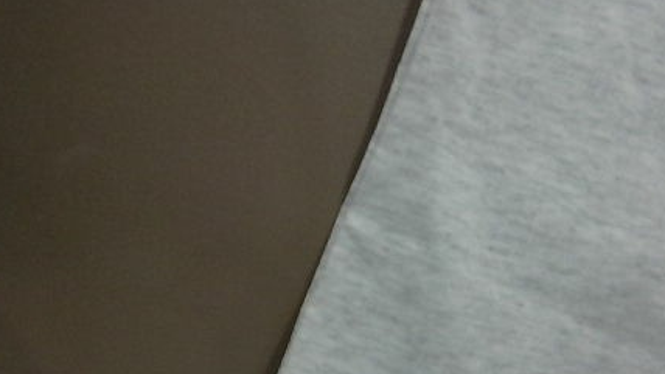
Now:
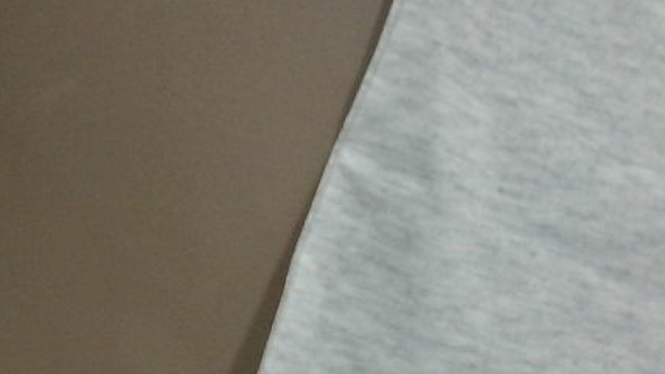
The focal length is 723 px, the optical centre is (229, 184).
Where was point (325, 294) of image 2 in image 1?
[331, 343]
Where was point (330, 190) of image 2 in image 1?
[336, 249]
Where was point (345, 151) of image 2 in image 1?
[351, 213]
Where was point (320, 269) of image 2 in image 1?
[326, 321]
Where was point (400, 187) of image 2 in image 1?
[400, 245]
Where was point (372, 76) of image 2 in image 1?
[375, 147]
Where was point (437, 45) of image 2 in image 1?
[433, 118]
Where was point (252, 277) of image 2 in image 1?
[267, 329]
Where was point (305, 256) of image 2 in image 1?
[311, 309]
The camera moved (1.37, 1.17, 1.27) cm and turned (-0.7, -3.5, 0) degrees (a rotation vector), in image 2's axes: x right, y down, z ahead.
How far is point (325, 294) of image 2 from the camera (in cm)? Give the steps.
Same point in image 1: (331, 343)
Lens distortion: small
With the camera's turn undone = (331, 343) rotated by (0.7, 3.5, 0) degrees = (376, 335)
Parallax in x = 376 − 325 = 51 px
Pixels from centre = 376 − 229 = 147 px
Depth = (focal length × move right − pixels from centre × move ahead) / parallax = (723 × 1.37 − 147 × 1.27) / 51 = (990.51 − 186.69) / 51 = 803.82 / 51 = 15.8 cm
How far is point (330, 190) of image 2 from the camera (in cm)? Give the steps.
Same point in image 1: (336, 249)
Lens distortion: small
With the camera's turn undone = (336, 249) rotated by (0.7, 3.5, 0) degrees = (381, 241)
Parallax in x = 381 − 330 = 51 px
Pixels from centre = 381 − 229 = 152 px
Depth = (focal length × move right − pixels from centre × move ahead) / parallax = (723 × 1.37 − 152 × 1.27) / 51 = (990.51 − 193.04) / 51 = 797.47 / 51 = 15.6 cm
